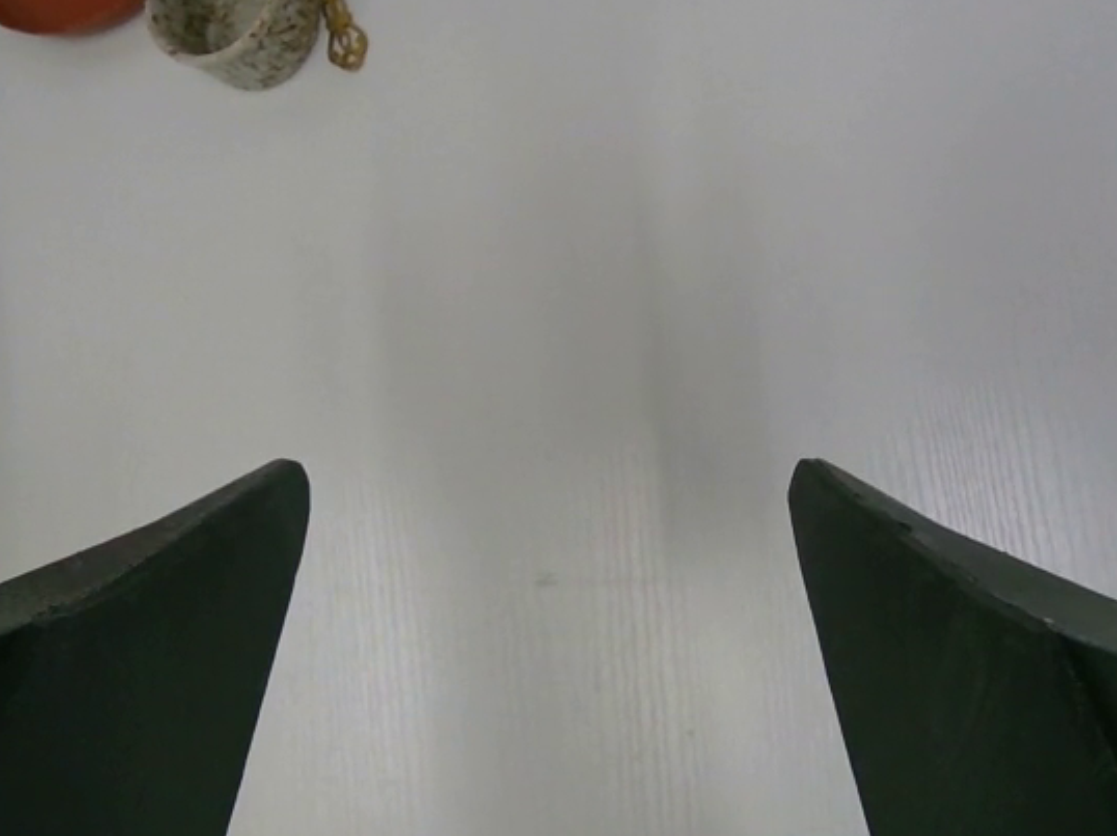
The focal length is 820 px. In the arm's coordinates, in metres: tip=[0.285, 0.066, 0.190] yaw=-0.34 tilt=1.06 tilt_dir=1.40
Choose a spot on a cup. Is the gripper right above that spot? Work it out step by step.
Cup: pixel (231, 9)
Spot straight below the gripper: (682, 482)
Gap right in the image ≈ -0.216 m
Gap up in the image ≈ 0.230 m
Image right, in the arm's axes = (cos(yaw), sin(yaw)) = (cos(-0.34), sin(-0.34)) = (0.943, -0.333)
Image up, in the arm's axes = (-sin(yaw), cos(yaw)) = (0.333, 0.943)
Move = gap right × image right + gap up × image up = -0.216 × (0.943, -0.333) + 0.230 × (0.333, 0.943) = (-0.127, 0.289) m
Goal = tip + move = (0.285, 0.066) + (-0.127, 0.289) = (0.158, 0.355) m
Distance to move = √((-0.127)² + 0.289²) = 0.316 m
Lined up (within 0.02 m)? 0.316 ≥ 0.02, so no
